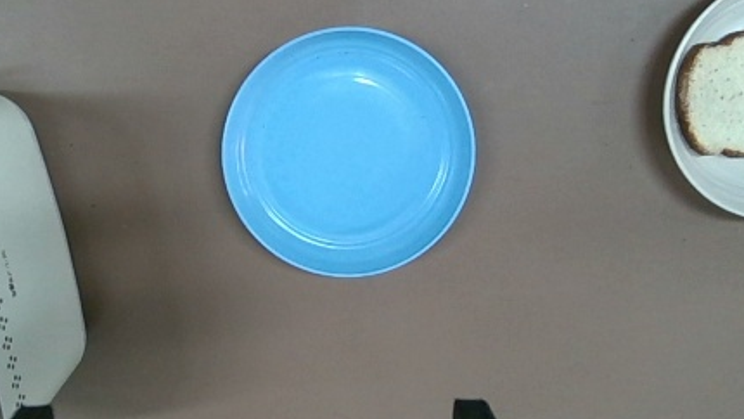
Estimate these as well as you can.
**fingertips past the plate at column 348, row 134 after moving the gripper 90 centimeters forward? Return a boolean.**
true

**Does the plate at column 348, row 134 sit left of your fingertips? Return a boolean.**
false

